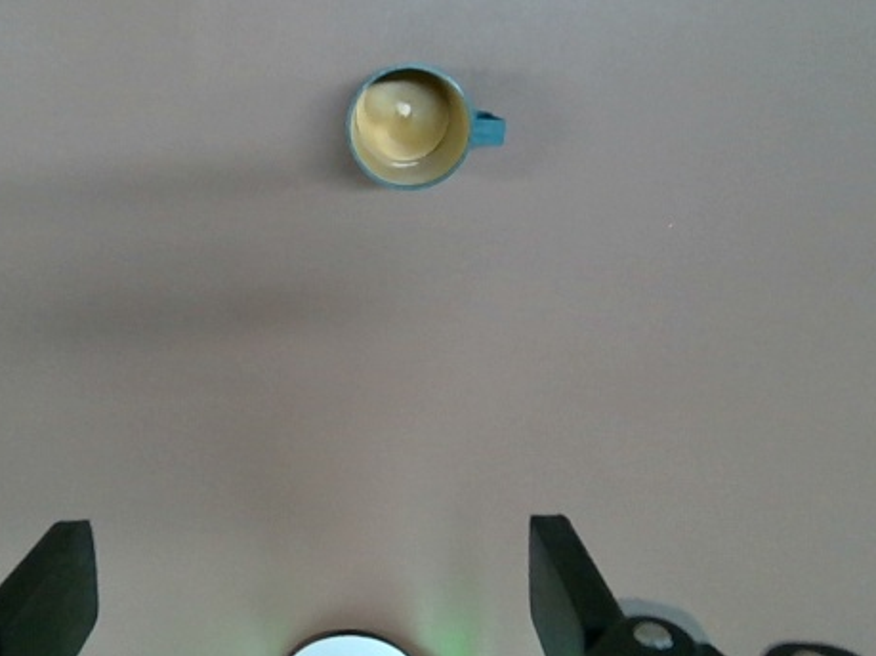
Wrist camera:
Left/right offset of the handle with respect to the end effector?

Around 10.4cm right.

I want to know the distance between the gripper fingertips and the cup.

Something like 44.2cm.

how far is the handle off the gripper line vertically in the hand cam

It's 11.2cm up.

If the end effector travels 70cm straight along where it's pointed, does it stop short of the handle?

No.

